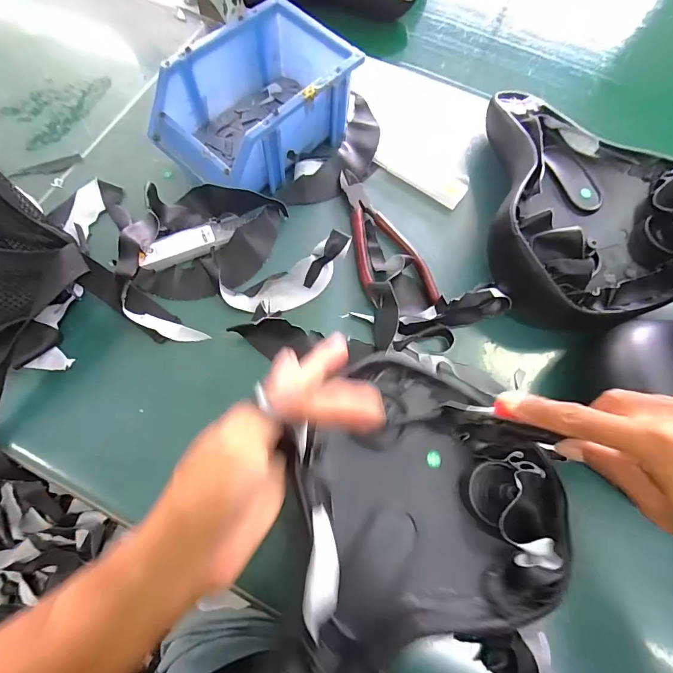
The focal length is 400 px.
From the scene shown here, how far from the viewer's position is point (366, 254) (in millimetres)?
369

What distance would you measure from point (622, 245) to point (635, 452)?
22.0 cm

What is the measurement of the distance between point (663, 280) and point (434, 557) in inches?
11.57

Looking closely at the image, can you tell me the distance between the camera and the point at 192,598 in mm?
193

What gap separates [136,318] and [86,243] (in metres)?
0.101

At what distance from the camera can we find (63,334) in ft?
1.077

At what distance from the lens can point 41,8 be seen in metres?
0.489

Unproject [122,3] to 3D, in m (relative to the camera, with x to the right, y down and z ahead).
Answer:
(-0.263, -0.408, 0.480)

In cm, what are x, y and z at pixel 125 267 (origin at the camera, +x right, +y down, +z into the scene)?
(-18.7, -6.1, 34.5)

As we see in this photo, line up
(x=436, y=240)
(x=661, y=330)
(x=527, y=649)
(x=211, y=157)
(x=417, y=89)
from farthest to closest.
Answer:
(x=417, y=89)
(x=436, y=240)
(x=211, y=157)
(x=661, y=330)
(x=527, y=649)

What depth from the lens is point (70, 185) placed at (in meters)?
0.391

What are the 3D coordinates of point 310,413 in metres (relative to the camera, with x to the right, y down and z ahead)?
(-0.014, 0.041, 0.214)

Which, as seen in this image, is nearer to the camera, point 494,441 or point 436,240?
point 494,441

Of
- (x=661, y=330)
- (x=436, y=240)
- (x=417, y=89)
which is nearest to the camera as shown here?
(x=661, y=330)

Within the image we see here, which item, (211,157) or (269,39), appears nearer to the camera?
(211,157)

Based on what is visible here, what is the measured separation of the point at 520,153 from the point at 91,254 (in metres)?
0.405

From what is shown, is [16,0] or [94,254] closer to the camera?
[94,254]

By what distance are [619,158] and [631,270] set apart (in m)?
0.105

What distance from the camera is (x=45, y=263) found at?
30.2 cm

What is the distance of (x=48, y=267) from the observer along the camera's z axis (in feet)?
0.996

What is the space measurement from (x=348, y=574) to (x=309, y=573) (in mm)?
30

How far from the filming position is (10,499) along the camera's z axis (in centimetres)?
55.6

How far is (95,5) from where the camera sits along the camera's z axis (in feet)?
1.591
